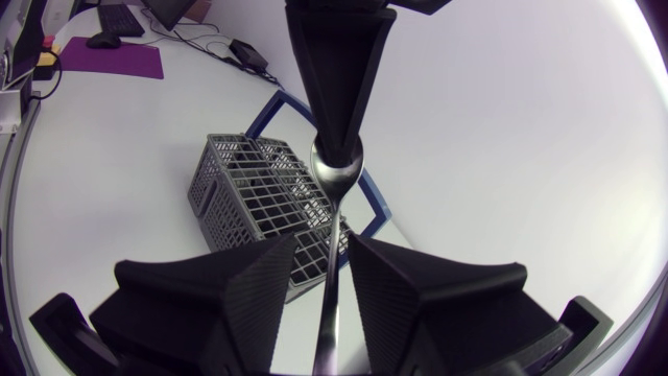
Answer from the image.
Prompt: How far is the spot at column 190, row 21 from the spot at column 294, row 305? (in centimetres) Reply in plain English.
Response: Measured point to point, the spot at column 190, row 21 and the spot at column 294, row 305 are 148.2 cm apart.

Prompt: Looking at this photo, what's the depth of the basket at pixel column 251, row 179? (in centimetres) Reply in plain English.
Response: The z-distance from the camera to the basket at pixel column 251, row 179 is 27.2 cm.

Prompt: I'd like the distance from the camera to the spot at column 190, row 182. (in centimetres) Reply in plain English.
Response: The camera is separated from the spot at column 190, row 182 by 35.2 cm.

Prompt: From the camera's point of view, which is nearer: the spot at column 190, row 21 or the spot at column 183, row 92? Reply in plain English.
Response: Of the spot at column 190, row 21 and the spot at column 183, row 92, the one in front from the camera's view is the spot at column 183, row 92.

